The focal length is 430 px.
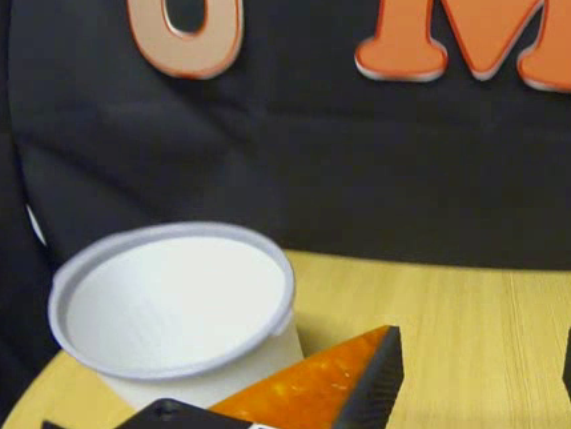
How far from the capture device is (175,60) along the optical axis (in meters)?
0.406

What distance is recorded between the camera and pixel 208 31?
37.3cm

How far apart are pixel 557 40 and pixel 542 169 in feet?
0.458

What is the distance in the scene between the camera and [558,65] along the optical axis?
0.880ft

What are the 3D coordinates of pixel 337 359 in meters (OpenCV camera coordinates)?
(0.012, 0.050, 0.126)

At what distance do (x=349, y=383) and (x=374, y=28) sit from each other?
30.7 cm

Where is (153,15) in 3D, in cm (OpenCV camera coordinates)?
(-15.7, -21.1, 38.5)

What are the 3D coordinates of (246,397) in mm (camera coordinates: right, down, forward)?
(-15, 54, 106)

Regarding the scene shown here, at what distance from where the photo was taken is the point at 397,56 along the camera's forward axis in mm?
321

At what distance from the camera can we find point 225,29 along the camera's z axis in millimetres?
365

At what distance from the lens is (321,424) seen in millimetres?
91

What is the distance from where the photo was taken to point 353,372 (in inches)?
4.59

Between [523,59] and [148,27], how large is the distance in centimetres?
37.0

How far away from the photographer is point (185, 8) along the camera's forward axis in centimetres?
36.8

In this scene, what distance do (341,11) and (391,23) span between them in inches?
1.79

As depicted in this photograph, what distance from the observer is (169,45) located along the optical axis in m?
0.398
